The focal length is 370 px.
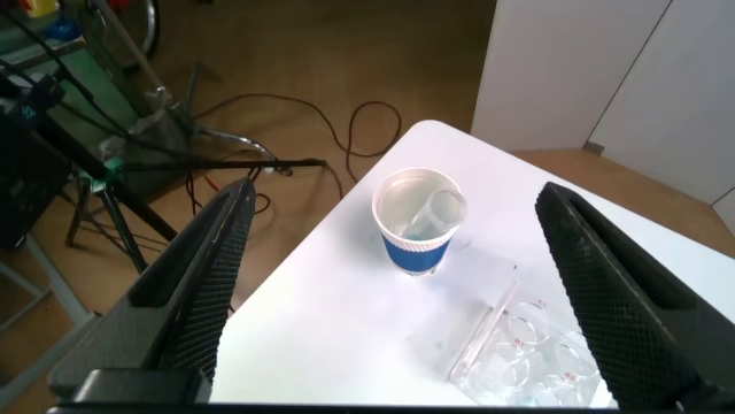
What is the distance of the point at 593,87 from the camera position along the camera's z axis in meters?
1.091

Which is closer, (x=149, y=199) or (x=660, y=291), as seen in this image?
(x=660, y=291)

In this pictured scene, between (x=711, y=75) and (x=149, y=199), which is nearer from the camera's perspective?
(x=711, y=75)

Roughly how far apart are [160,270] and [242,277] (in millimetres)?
1210

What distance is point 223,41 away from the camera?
198.5 centimetres

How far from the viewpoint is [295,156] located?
4.901 ft

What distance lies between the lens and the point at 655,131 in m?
1.097

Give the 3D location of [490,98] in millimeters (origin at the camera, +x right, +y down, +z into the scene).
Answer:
(401, -331, 1143)

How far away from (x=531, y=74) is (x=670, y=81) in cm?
34.8

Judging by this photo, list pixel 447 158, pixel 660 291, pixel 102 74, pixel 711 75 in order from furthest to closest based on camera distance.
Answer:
pixel 102 74, pixel 711 75, pixel 447 158, pixel 660 291

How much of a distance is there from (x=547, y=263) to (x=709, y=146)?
1.049m

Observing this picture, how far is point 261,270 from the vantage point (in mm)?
1223

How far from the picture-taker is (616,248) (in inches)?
3.53

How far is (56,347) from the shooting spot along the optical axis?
111.7cm

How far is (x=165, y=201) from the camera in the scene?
1.414 m

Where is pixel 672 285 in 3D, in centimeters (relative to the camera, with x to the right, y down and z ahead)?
(6.6, 1.7, 7.8)

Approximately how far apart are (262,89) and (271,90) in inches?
1.95

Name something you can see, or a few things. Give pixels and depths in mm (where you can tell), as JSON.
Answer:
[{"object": "empty clear tube", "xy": [446, 211]}, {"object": "blue cup", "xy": [420, 224], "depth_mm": 332}]
